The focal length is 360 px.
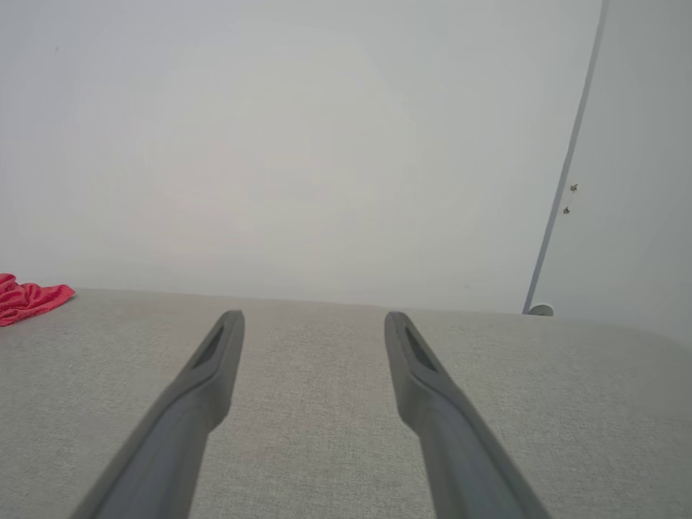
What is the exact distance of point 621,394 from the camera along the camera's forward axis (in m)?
0.33

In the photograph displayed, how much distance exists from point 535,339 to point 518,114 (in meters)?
0.32

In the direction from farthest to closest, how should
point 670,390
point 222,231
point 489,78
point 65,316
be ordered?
1. point 222,231
2. point 489,78
3. point 65,316
4. point 670,390

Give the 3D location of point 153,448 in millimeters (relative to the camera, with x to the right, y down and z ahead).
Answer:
(-35, 35, 61)

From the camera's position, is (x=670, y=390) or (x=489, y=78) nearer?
(x=670, y=390)

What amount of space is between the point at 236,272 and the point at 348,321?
0.993 ft

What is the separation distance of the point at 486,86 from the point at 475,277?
0.29 meters

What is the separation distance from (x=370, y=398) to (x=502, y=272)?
40.7 cm

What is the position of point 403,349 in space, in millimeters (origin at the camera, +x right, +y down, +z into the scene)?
(15, 23, 94)

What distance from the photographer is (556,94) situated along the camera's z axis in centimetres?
51.6

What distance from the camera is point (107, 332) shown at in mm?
377

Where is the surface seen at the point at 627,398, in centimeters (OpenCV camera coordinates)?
(24.5, 12.2, 32.9)

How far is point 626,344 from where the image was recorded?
1.383 ft

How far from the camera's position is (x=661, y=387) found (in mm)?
349

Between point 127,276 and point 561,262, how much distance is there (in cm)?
80.7

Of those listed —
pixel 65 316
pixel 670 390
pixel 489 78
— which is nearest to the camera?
pixel 670 390

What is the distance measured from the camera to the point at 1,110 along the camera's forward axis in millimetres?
535

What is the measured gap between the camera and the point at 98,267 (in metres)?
0.64

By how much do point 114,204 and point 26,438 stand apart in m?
0.46

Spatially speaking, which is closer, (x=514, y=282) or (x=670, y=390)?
(x=670, y=390)

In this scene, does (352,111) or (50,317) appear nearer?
(50,317)

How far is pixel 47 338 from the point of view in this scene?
363 millimetres

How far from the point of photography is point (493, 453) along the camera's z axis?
0.07 metres
